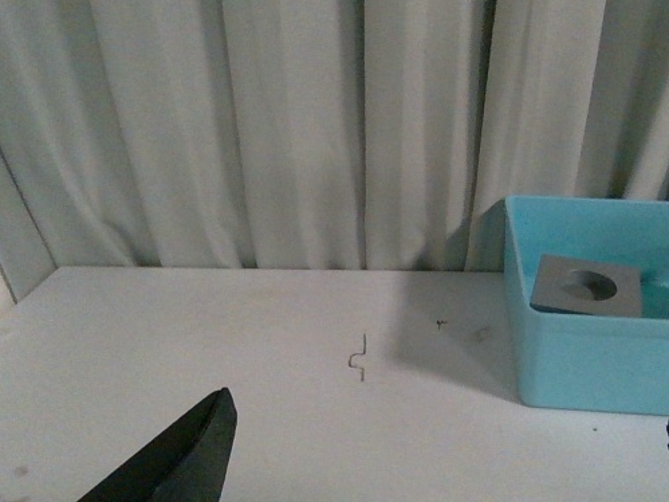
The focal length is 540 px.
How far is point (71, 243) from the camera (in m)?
0.64
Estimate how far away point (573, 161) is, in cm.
57.4
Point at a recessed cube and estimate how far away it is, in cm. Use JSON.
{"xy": [573, 285], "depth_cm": 48.8}
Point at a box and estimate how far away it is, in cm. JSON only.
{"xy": [599, 363], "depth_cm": 42.3}
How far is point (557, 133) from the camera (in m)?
0.55
